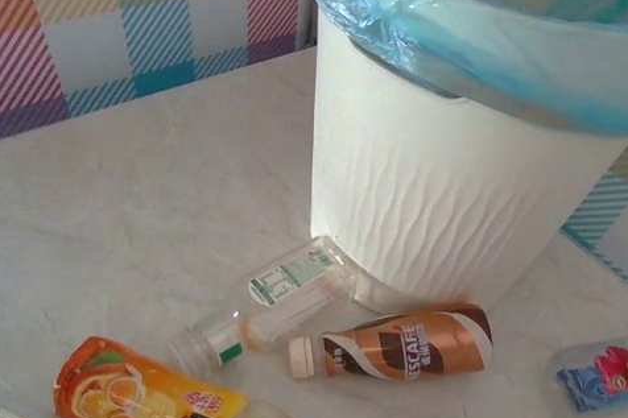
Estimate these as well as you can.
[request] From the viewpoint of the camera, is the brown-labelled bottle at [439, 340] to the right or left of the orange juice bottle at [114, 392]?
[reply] right
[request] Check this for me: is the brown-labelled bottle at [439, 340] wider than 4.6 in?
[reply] No
